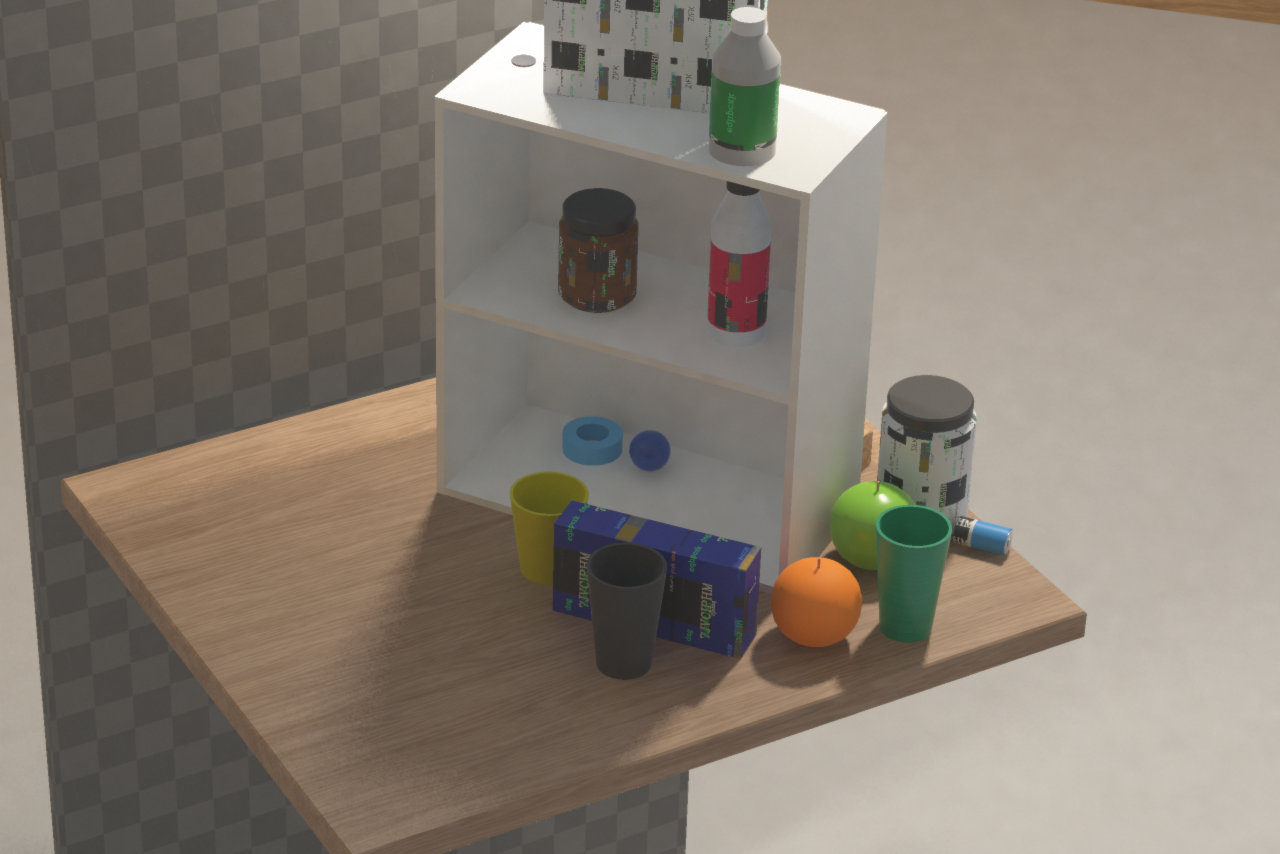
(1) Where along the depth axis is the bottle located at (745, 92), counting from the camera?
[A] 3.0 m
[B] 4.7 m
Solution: A
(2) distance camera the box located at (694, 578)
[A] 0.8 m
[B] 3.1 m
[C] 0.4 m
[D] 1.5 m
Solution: B
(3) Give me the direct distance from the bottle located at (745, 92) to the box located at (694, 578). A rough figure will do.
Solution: 0.4 m.
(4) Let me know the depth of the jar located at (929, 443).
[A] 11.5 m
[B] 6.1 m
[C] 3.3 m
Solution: C
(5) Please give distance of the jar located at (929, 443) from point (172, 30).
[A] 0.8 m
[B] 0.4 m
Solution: A
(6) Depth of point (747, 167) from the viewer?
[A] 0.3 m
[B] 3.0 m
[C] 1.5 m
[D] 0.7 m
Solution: B
